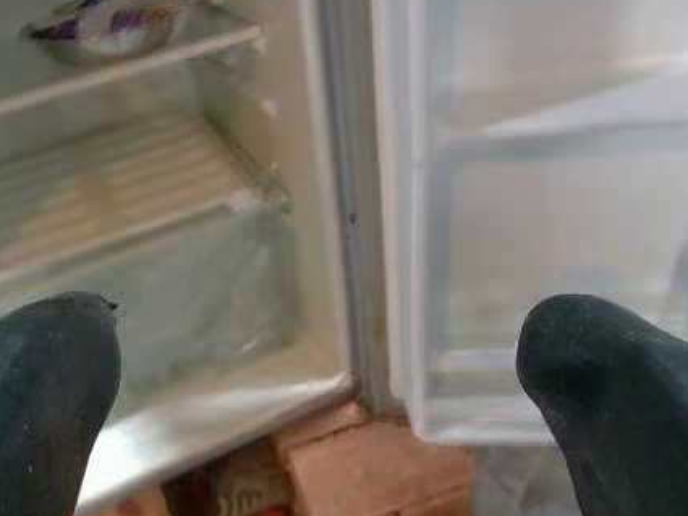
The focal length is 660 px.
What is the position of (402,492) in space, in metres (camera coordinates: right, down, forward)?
(0.066, 0.270, 0.757)

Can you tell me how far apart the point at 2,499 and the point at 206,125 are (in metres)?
0.783

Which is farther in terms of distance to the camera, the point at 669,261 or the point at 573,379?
the point at 669,261

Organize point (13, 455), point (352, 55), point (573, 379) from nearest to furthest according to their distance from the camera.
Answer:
point (13, 455) < point (573, 379) < point (352, 55)

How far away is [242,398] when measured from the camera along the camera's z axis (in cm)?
77.4

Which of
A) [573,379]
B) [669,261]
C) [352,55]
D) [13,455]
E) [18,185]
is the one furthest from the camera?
[18,185]

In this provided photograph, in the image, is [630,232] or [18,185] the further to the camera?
[18,185]

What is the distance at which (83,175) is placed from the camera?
73.6 centimetres

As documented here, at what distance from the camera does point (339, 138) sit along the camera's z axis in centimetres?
56.1

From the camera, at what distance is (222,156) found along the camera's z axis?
741 mm

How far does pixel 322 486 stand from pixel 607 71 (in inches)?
19.93

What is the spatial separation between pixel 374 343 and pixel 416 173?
271 millimetres

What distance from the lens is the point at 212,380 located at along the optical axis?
2.587 ft

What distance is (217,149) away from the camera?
29.68 inches

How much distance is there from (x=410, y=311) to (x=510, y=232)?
0.117 metres

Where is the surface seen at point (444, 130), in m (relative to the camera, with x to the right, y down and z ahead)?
(0.069, -0.089, 0.476)

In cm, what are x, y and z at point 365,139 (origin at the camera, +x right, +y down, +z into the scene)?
(1.6, -9.6, 54.7)

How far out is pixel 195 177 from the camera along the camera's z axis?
0.709 meters

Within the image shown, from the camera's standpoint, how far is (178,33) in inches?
22.96

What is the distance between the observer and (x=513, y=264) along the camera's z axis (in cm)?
61.9

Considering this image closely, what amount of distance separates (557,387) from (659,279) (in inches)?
23.01

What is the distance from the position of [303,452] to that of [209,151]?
14.50 inches

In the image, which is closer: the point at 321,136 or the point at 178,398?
the point at 321,136
